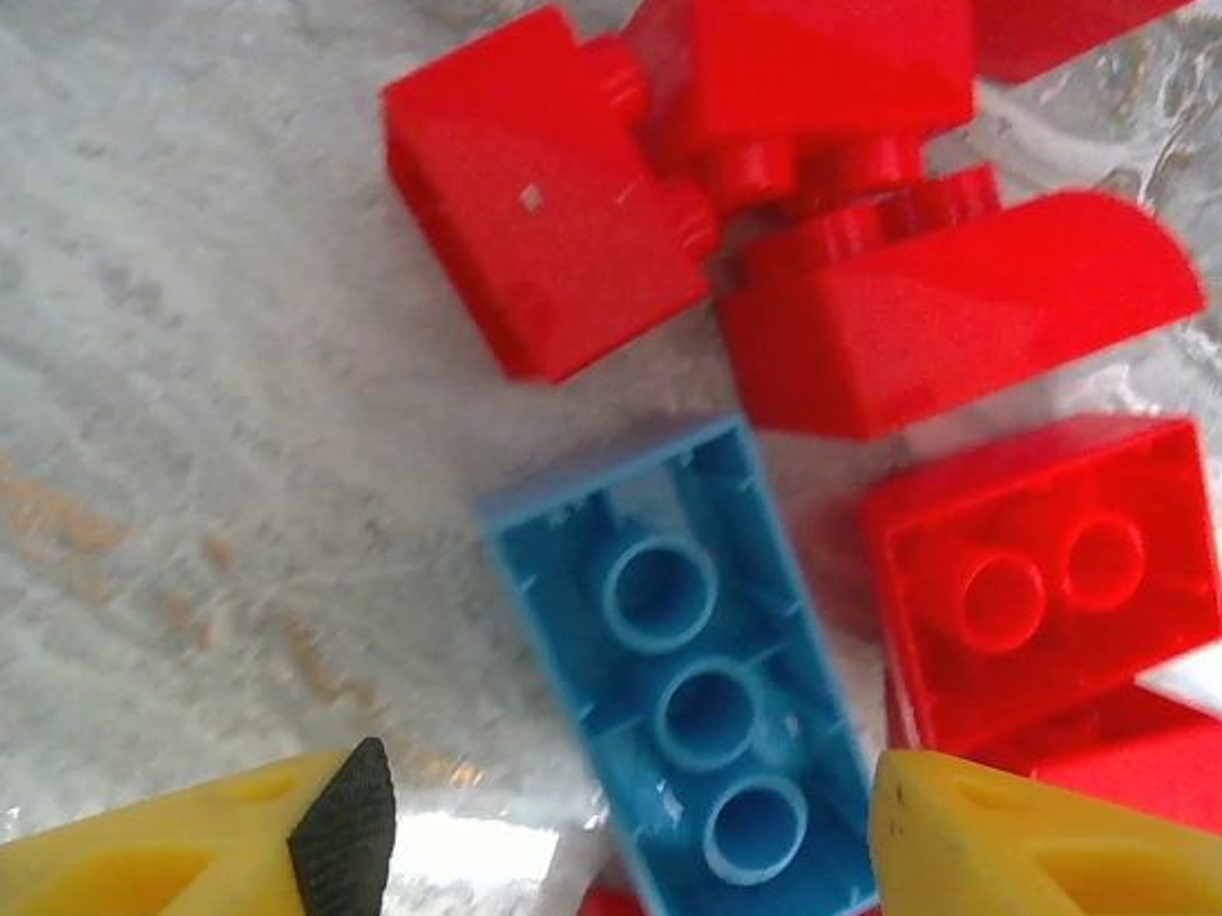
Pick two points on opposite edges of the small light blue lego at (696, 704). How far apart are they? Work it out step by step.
Physical span ≈ 3.0 cm
Edge pixels: (586, 752), (824, 649)
Apparent span = √((824 - 586)² + (752 - 649)²) = 259 px
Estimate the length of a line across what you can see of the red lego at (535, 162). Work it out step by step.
Physical span ≈ 3.1 cm
Edge pixels: (473, 44), (629, 337)
Apparent span = √((629 - 473)² + (337 - 44)²) = 332 px
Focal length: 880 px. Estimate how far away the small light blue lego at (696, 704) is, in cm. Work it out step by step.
Depth = focal length · physical span / apparent span = 880 · 3.0 / 259 = 10.2 cm
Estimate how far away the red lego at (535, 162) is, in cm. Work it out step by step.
Depth = focal length · physical span / apparent span = 880 · 3.1 / 332 = 8.2 cm
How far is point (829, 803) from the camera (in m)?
0.116
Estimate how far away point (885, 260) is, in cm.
9.2
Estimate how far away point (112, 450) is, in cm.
10.5
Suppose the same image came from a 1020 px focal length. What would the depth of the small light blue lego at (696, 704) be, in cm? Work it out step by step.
Depth = focal length · physical span / apparent span = 1020 · 3.0 / 259 = 11.8 cm
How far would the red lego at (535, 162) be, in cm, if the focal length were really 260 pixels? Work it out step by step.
Depth = focal length · physical span / apparent span = 260 · 3.1 / 332 = 2.4 cm
